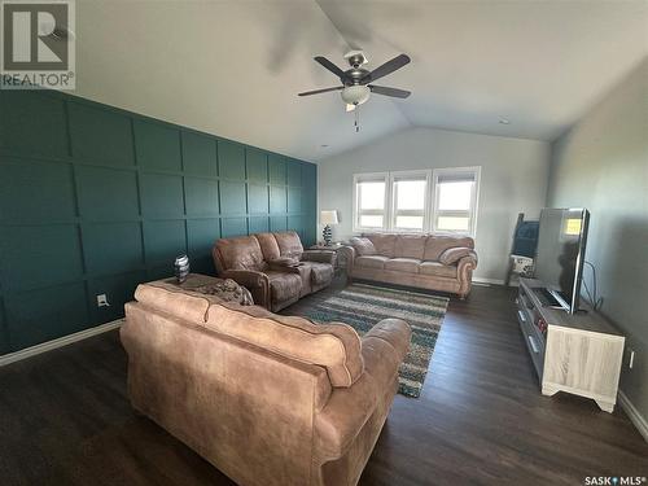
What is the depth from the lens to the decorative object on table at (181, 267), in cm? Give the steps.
Opposite edges: (180, 255), (184, 281)
True span across the view ≈ 26.9 cm
Apparent span = √((184 - 180)² + (281 - 255)²) = 26 px
Focal length ≈ 260 px
Distance = focal length · true span / apparent span = 260 · 26.9 / 26 = 269.0 cm
